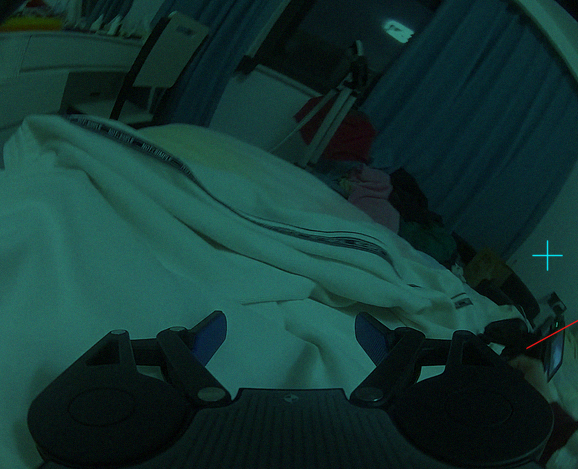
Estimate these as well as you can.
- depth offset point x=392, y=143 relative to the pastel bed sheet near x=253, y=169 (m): 1.05
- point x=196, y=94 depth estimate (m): 1.43
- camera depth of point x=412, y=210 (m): 1.33
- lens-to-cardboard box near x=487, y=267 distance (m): 1.41
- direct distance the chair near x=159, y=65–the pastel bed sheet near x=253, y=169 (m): 0.97
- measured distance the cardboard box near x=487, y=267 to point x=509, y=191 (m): 0.61
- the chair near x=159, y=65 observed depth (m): 0.87
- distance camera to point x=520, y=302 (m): 1.29
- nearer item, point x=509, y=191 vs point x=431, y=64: point x=431, y=64
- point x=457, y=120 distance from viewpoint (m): 1.34
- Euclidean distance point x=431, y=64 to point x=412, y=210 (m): 0.95
